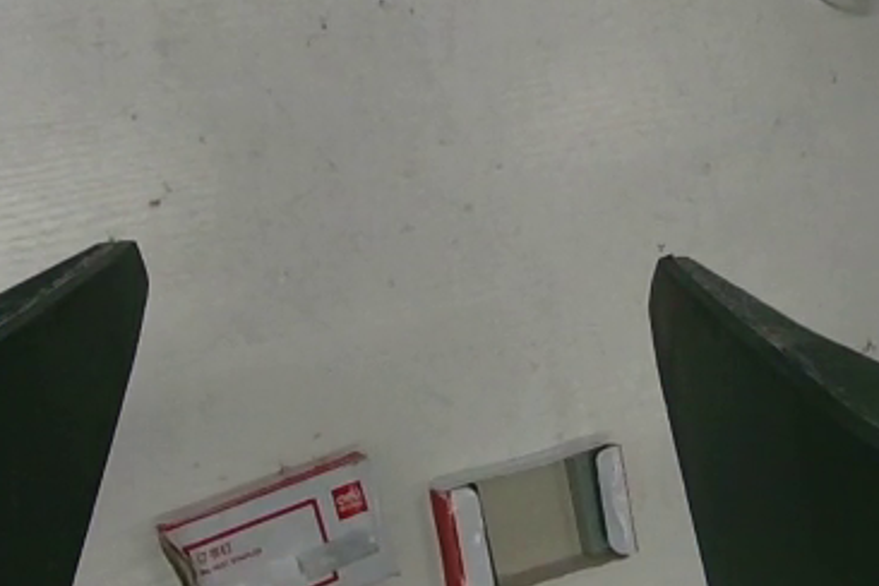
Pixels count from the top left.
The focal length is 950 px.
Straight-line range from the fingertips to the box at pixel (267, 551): 7.0 inches.
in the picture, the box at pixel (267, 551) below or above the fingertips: Below.
